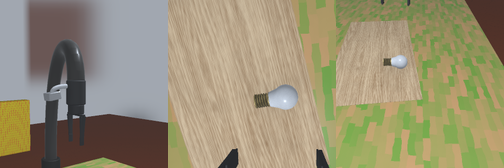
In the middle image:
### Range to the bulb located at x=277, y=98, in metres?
about 0.306 m

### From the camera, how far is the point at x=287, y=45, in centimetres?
about 33.2 cm

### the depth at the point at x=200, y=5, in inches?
about 14.1 in

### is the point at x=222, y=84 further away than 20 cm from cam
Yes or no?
yes

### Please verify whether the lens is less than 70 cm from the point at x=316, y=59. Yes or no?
yes

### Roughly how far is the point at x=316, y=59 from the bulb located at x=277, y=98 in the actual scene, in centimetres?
about 10.3 cm

